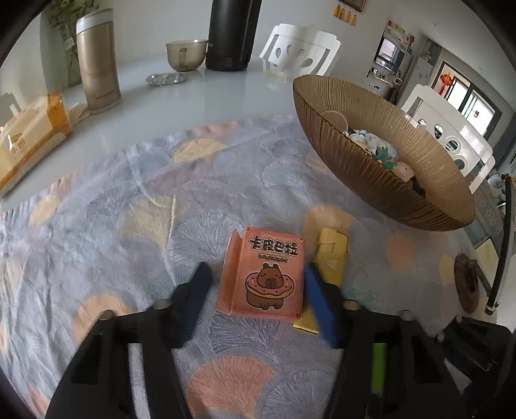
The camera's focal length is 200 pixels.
Q: If I push the pastel patterned cloth at (x=126, y=227) from its right side, will it move away from the centre or toward the centre of the photo?
A: Away from the centre
Q: Would the pastel patterned cloth at (x=126, y=227) sit on the left once the photo is rotated through 180 degrees?
A: No
